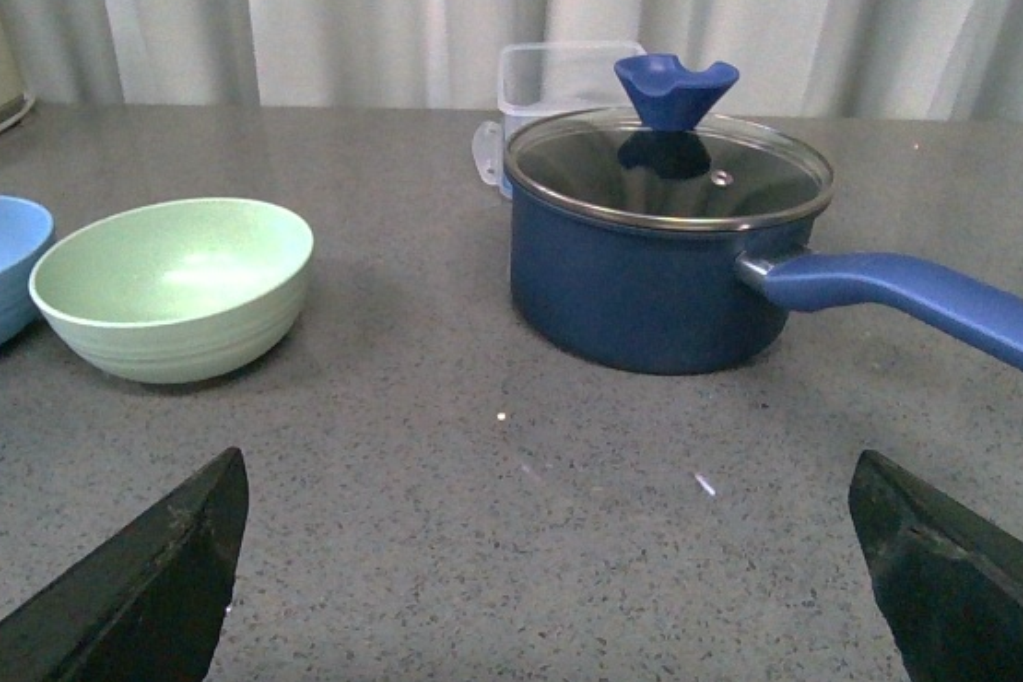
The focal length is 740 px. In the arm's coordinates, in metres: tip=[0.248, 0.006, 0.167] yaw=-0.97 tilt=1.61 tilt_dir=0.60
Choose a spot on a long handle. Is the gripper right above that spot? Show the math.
Long handle: at (987, 317)
Going straight down, the gripper lands: below the image
Gap right in the image ~ 0.164 m
Gap up in the image ~ 0.141 m
Image right, in the arm's axes = (cos(yaw), sin(yaw)) = (cos(-0.97), sin(-0.97)) = (0.565, -0.825)
Image up, in the arm's axes = (-sin(yaw), cos(yaw)) = (0.825, 0.565)
Move = gap right * image right + gap up * image up = 0.164 * (0.565, -0.825) + 0.141 * (0.825, 0.565) = (0.209, -0.056) m
New position = tip + move = (0.248, 0.006) + (0.209, -0.056) = (0.457, -0.050) m
Distance to move = sqrt(0.209**2 + (-0.056)**2) = 0.216 m
Lined up (within 0.02 m)? 0.216 >= 0.02, so no
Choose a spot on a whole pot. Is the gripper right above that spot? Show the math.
Whole pot: at (664, 262)
Going straight down, the gripper lands: below the image
Gap right in the image ~ 0.076 m
Gap up in the image ~ 0.231 m
Image right, in the arm's axes = (cos(yaw), sin(yaw)) = (cos(-0.97), sin(-0.97)) = (0.565, -0.825)
Image up, in the arm's axes = (-sin(yaw), cos(yaw)) = (0.825, 0.565)
Move = gap right * image right + gap up * image up = 0.076 * (0.565, -0.825) + 0.231 * (0.825, 0.565) = (0.234, 0.068) m
New position = tip + move = (0.248, 0.006) + (0.234, 0.068) = (0.482, 0.074) m
Distance to move = sqrt(0.234**2 + 0.068**2) = 0.244 m
Lined up (within 0.02 m)? 0.244 >= 0.02, so no
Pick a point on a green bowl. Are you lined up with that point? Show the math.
Green bowl: at (168, 293)
Going straight down, the gripper lands: below the image
Gap right in the image ~ -0.191 m
Gap up in the image ~ 0.301 m
Image right, in the arm's axes = (cos(yaw), sin(yaw)) = (cos(-0.97), sin(-0.97)) = (0.565, -0.825)
Image up, in the arm's axes = (-sin(yaw), cos(yaw)) = (0.825, 0.565)
Move = gap right * image right + gap up * image up = -0.191 * (0.565, -0.825) + 0.301 * (0.825, 0.565) = (0.140, 0.328) m
New position = tip + move = (0.248, 0.006) + (0.140, 0.328) = (0.388, 0.334) m
Distance to move = sqrt(0.140**2 + 0.328**2) = 0.357 m
Lined up (within 0.02 m)? 0.357 >= 0.02, so no
